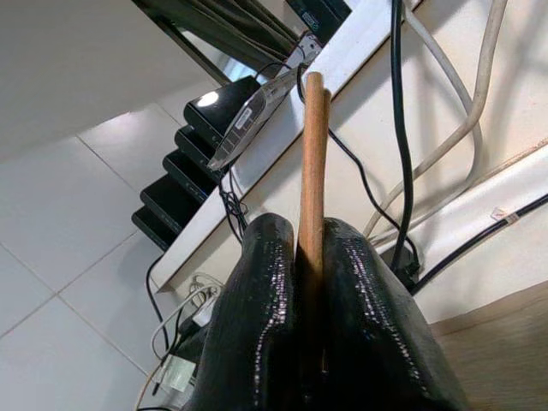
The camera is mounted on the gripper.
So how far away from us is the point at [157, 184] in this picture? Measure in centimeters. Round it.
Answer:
64 cm
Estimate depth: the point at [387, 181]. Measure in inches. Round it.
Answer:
15 in
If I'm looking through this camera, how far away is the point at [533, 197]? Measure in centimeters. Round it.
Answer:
31 cm
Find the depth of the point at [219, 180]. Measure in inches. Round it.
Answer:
18 in
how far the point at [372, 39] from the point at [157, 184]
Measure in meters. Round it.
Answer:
0.47 m
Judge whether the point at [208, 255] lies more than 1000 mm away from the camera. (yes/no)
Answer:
no
